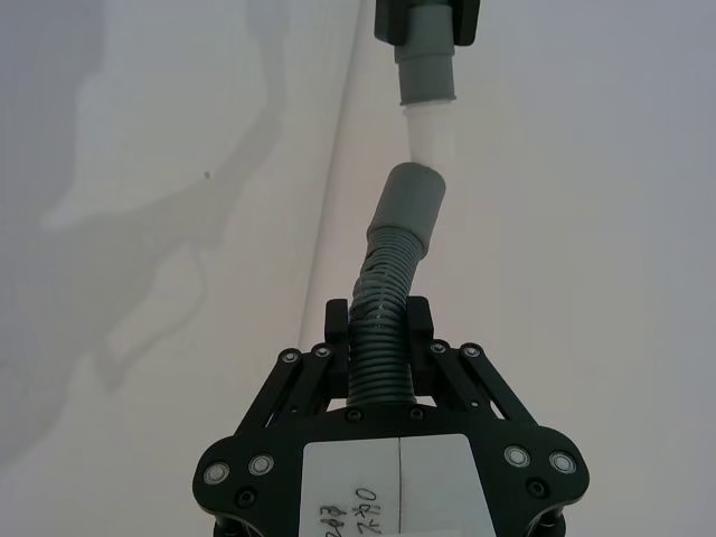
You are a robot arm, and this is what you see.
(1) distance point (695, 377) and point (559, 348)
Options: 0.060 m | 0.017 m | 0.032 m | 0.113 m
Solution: 0.113 m
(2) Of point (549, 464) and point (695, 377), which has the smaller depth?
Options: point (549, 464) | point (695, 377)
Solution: point (549, 464)
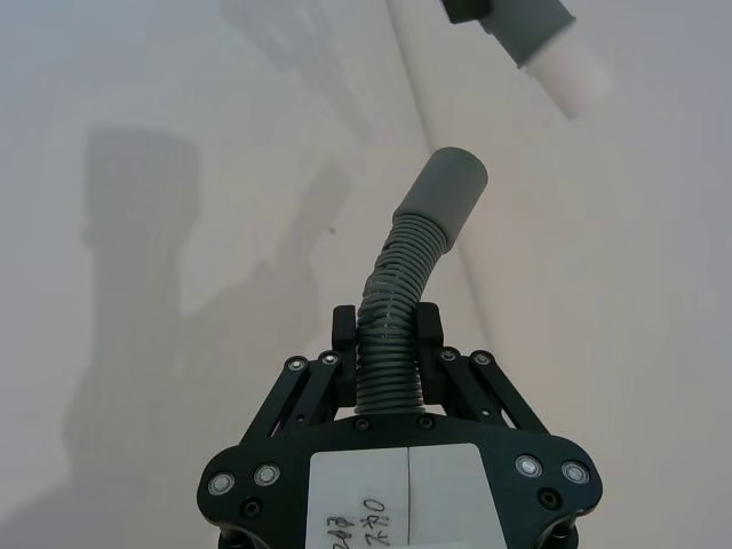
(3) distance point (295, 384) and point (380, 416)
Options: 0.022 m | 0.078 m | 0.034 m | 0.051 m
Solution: 0.034 m
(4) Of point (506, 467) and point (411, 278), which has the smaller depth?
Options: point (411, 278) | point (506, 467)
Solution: point (506, 467)
